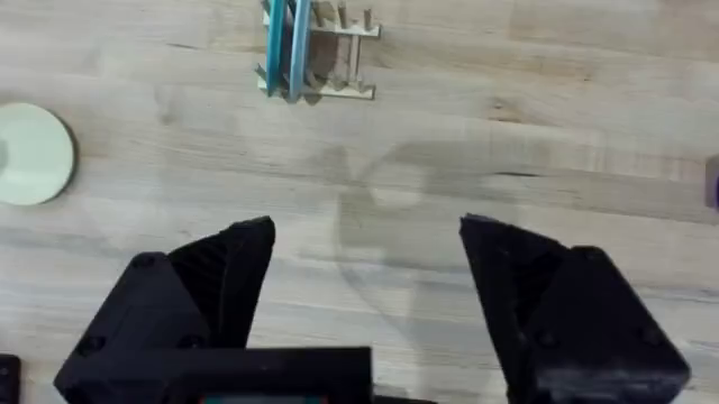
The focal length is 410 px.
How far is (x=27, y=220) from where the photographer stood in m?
0.475

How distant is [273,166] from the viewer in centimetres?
47.1

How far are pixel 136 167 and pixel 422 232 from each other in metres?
0.338

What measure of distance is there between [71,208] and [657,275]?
26.91 inches

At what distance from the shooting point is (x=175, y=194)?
473mm

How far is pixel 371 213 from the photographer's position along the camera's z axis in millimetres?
473

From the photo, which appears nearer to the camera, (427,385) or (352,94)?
(352,94)

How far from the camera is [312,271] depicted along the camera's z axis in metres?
0.477

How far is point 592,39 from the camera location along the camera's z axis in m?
0.463

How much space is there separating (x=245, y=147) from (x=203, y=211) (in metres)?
0.088

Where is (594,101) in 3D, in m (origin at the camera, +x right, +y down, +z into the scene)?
(0.262, -0.108, 0.466)

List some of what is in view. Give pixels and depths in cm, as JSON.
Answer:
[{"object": "rack", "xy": [337, 39], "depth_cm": 46.2}, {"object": "cream plate", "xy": [32, 154], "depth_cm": 47.0}]

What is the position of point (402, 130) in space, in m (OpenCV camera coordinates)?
(0.044, -0.075, 0.468)

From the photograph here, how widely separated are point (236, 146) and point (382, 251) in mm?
207

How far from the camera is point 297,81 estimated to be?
386 millimetres

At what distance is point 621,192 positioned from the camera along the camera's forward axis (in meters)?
0.471
